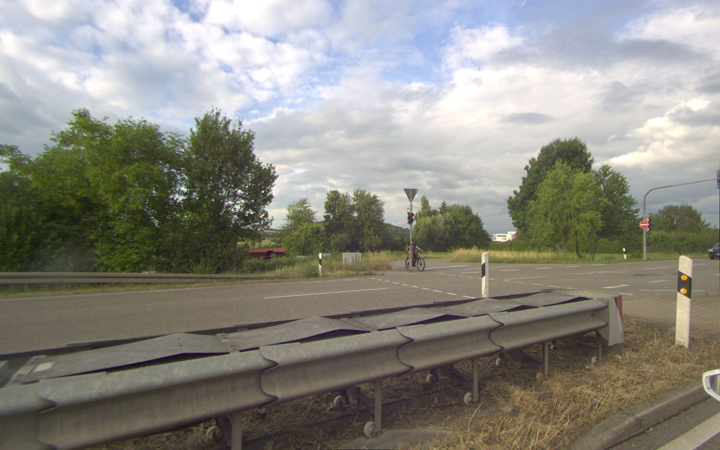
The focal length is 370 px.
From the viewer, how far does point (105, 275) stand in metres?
12.0

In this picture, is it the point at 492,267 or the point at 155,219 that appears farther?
the point at 492,267

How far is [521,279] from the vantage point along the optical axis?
44.0 ft

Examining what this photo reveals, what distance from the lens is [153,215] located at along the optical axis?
50.9ft

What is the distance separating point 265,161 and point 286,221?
55.0 metres

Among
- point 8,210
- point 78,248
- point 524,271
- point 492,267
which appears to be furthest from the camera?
point 492,267

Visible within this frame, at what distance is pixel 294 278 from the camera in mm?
14465

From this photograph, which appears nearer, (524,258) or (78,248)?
(78,248)

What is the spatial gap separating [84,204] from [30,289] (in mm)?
5098

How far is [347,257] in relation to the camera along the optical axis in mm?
21954

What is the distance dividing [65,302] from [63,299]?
33.7 inches

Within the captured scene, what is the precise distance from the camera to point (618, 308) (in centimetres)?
722

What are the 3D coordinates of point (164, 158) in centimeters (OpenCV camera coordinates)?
(-777, -263, 1448)

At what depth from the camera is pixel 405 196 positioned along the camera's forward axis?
66.7 feet

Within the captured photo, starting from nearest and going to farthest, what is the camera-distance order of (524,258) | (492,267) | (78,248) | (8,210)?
1. (8,210)
2. (78,248)
3. (492,267)
4. (524,258)

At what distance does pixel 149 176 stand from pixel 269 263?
14.1 metres

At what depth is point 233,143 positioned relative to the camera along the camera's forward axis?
16.2 m

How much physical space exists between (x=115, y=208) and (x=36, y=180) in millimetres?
5106

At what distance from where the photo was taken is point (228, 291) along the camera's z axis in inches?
419

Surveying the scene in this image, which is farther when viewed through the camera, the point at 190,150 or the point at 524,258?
the point at 524,258

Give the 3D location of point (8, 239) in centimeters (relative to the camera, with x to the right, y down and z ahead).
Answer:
(-1248, 40, 1298)

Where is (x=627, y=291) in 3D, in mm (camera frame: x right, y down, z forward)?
(7011, 1623, 9795)

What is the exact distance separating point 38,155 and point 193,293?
36.7 feet
